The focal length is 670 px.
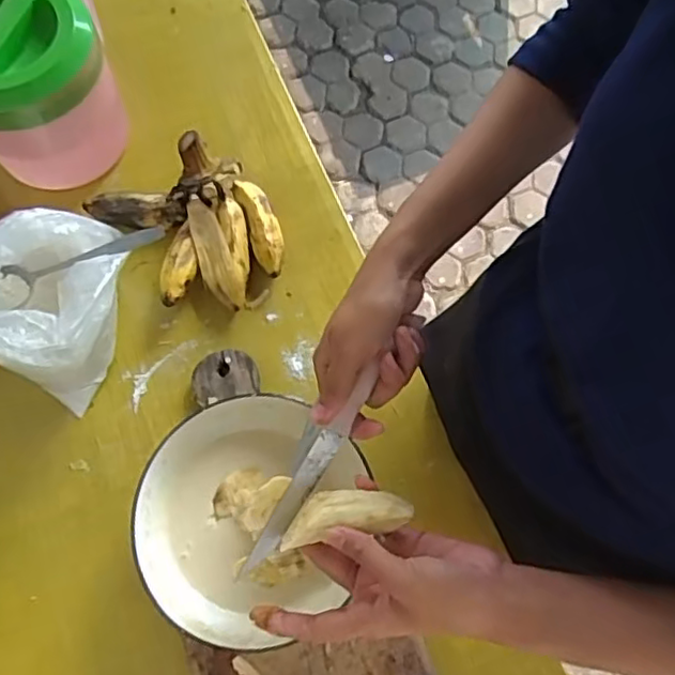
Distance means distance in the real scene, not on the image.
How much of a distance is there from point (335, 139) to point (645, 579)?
131.6 cm

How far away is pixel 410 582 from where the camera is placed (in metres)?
0.388

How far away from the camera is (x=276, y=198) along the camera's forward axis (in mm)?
639

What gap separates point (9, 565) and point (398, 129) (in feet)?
4.174

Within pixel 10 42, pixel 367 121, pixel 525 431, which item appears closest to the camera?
pixel 525 431

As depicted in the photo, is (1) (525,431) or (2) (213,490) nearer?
(1) (525,431)

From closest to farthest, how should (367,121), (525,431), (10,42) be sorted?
(525,431)
(10,42)
(367,121)

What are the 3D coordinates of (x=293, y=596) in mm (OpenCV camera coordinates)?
(-31, 186, 494)

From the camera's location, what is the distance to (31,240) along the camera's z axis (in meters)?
0.515

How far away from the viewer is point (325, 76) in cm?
158.5

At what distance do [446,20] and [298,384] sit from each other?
1401 millimetres

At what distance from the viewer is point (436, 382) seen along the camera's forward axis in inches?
22.76

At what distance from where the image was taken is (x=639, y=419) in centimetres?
30.8

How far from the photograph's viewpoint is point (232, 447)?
53.3 cm

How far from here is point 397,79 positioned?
1595 millimetres

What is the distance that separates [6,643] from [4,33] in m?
0.480

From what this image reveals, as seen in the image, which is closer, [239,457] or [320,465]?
[320,465]

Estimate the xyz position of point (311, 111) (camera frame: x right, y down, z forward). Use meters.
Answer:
(-0.061, -0.534, 1.547)

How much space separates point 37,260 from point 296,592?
0.326m

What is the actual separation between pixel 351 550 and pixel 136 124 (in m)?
0.485

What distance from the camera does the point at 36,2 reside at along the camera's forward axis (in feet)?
1.756

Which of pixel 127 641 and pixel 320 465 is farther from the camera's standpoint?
pixel 127 641

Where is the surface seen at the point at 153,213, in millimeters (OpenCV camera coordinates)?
(-171, -116, 617)
